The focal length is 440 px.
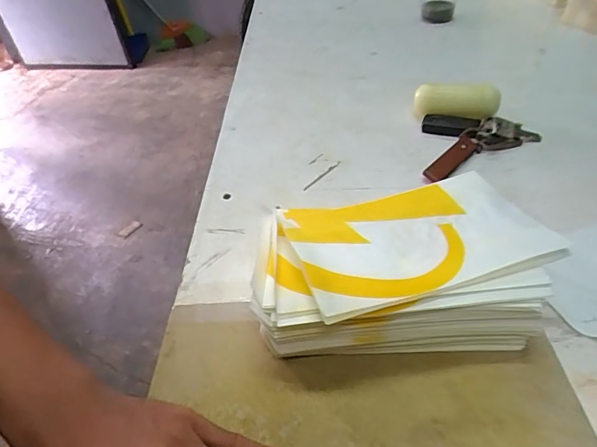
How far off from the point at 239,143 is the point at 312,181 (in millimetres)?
143

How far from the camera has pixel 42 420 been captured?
0.250 meters

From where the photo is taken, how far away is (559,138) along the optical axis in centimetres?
48.7

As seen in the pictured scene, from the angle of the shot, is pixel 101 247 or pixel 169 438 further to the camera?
pixel 101 247

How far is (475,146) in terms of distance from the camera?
1.557ft

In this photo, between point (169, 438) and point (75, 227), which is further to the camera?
point (75, 227)

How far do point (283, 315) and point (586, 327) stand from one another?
0.723 ft

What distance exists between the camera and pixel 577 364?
29.6cm

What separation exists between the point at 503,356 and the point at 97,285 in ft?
4.394

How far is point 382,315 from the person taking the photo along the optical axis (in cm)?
27.0

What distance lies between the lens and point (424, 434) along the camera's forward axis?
269 millimetres

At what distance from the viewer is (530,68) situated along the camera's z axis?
1.906ft

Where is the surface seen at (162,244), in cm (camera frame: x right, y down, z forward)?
(-45.9, 7.2, 148.3)

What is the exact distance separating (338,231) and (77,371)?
198 mm

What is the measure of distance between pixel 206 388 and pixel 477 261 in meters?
0.204

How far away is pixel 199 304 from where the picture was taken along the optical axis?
36.5 centimetres

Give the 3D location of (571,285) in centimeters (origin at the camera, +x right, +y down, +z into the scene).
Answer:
(20.6, 4.7, 33.2)

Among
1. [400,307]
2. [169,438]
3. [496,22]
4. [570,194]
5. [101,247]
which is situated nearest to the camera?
[169,438]

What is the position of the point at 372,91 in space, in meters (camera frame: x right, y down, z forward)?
(0.100, -0.179, 0.596)

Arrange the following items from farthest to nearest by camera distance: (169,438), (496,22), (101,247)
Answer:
(101,247)
(496,22)
(169,438)

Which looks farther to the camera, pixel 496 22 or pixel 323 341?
pixel 496 22

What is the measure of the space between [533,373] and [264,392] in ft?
0.588

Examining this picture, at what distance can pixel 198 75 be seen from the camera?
255.9 cm
